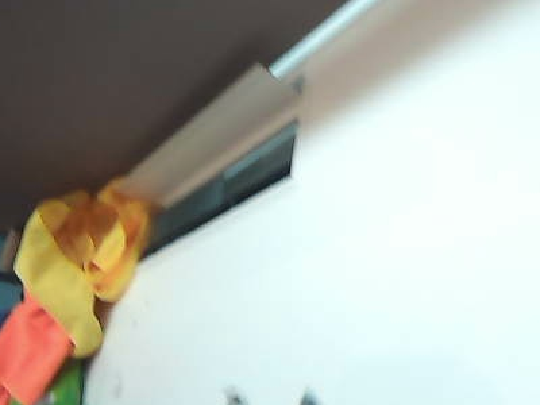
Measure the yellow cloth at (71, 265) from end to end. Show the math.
Physical span ≈ 17.7 cm
Opposite edges: (49, 312), (110, 184)
Apparent span = √((110 − 49)² + (312 − 184)²) = 142 px
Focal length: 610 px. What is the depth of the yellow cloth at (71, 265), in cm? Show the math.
Depth = focal length × physical span ÷ apparent span = 610 × 17.7 ÷ 142 = 76.0 cm
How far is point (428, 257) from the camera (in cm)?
36.9
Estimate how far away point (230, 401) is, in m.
0.486
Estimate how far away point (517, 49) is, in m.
0.374
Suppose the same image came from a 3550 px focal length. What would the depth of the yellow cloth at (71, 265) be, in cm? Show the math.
Depth = focal length × physical span ÷ apparent span = 3550 × 17.7 ÷ 142 = 442.5 cm
